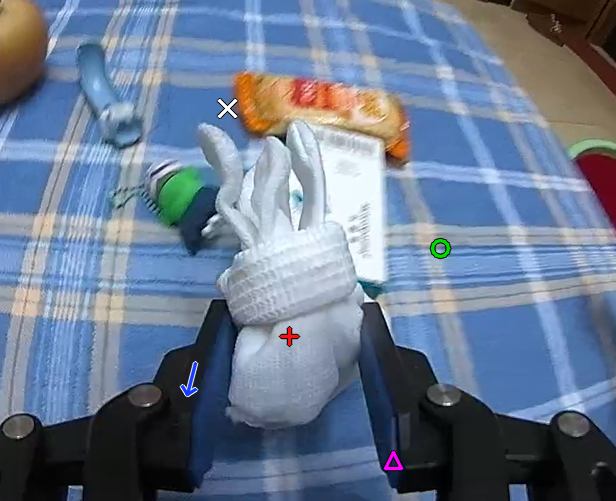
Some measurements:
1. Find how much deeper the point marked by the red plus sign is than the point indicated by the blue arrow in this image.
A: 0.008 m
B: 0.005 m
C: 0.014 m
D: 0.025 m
D
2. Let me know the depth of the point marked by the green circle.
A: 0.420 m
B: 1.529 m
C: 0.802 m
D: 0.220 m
D
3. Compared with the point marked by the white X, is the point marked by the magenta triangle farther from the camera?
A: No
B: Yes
A
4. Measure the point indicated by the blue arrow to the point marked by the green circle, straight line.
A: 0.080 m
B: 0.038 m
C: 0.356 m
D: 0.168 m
D
